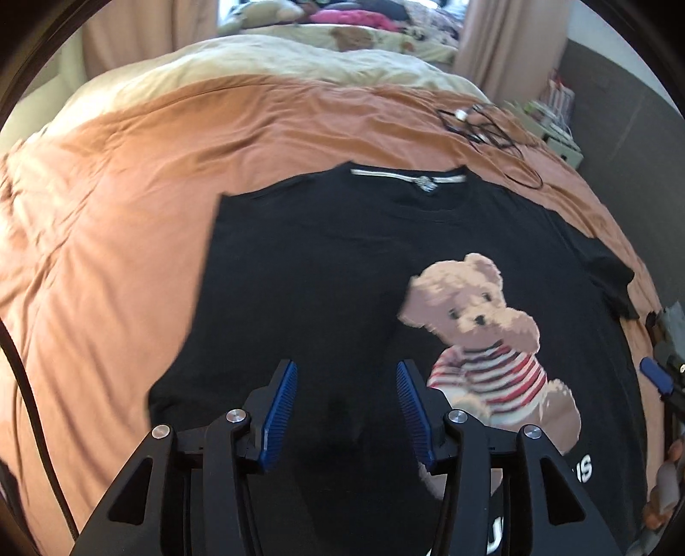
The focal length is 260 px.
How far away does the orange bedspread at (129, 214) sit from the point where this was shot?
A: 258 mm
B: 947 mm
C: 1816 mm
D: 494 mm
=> A: 258 mm
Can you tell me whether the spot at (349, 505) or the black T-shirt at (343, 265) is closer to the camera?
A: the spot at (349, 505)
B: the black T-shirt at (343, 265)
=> A: the spot at (349, 505)
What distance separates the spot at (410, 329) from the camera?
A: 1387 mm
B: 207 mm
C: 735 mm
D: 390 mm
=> B: 207 mm
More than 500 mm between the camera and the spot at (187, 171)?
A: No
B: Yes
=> A: No
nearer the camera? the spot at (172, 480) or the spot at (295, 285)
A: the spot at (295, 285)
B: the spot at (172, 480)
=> B: the spot at (172, 480)
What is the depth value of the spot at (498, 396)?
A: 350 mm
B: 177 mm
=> B: 177 mm
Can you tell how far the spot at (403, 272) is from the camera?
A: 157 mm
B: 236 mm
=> B: 236 mm
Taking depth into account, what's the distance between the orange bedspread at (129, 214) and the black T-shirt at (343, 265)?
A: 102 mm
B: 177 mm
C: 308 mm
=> C: 308 mm
